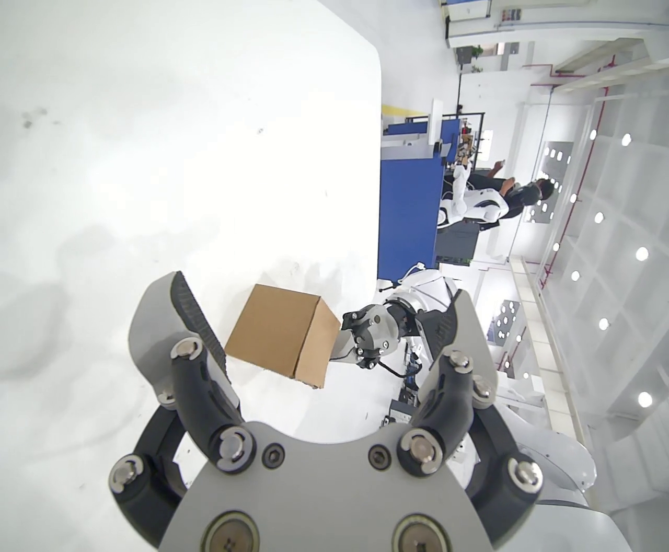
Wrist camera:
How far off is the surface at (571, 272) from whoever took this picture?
About 509.5 cm.
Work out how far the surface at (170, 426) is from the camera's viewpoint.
About 7.4 cm.
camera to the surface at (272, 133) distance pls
About 26.2 cm.
